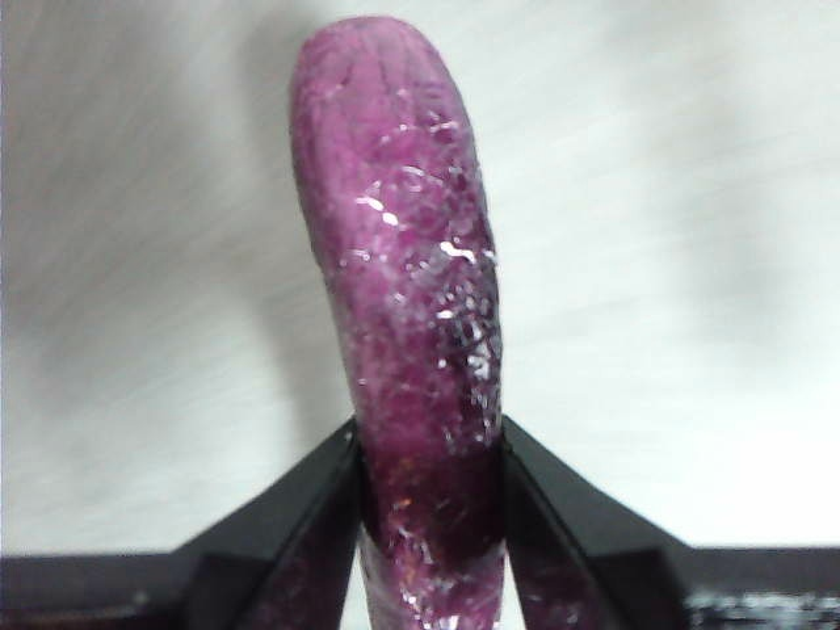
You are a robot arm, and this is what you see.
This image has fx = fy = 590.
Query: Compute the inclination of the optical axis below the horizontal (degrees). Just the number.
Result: 67
